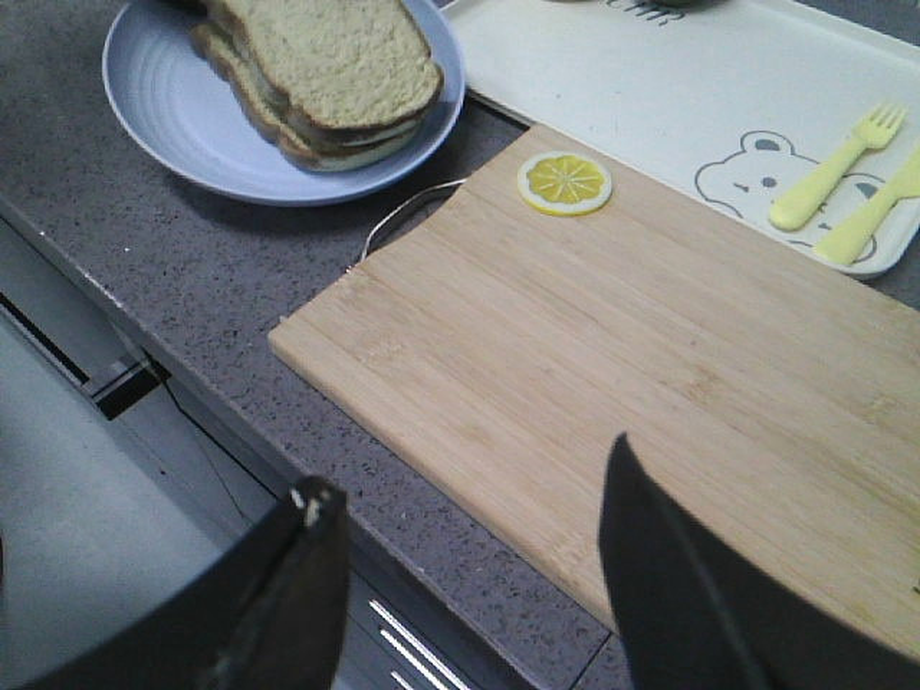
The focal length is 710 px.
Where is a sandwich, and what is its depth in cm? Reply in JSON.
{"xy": [337, 79], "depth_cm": 44.2}
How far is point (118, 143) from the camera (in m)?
0.485
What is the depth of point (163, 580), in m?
1.120
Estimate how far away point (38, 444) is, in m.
1.260
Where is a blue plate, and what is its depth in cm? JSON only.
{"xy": [180, 111], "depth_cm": 49.7}
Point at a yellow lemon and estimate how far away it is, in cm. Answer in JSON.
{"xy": [561, 183], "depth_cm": 43.5}
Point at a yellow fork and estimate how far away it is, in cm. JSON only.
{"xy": [797, 204], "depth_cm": 43.8}
